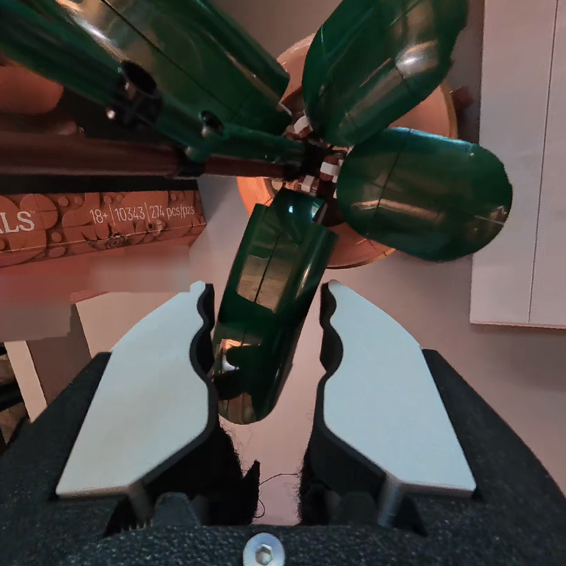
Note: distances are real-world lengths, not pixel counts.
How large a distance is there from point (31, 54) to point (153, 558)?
0.074m

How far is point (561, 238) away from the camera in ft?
0.533

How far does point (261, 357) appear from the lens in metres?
0.123

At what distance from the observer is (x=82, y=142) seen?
0.207 feet

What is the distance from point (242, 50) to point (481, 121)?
119 mm

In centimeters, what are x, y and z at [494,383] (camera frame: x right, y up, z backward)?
(10.7, -5.2, -18.6)

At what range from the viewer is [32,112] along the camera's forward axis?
0.156 meters

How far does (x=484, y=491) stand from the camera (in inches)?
2.37

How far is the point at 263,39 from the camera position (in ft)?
0.673

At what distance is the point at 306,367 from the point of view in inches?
9.36

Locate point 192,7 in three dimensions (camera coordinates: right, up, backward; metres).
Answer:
(-0.023, 0.068, -0.093)

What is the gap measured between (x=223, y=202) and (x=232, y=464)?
8.29 inches

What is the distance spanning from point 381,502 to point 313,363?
17.2 centimetres

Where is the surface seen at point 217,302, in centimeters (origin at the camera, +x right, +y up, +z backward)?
(-5.0, -1.6, -26.1)

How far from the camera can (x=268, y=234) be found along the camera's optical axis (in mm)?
119

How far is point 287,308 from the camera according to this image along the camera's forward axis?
119 millimetres
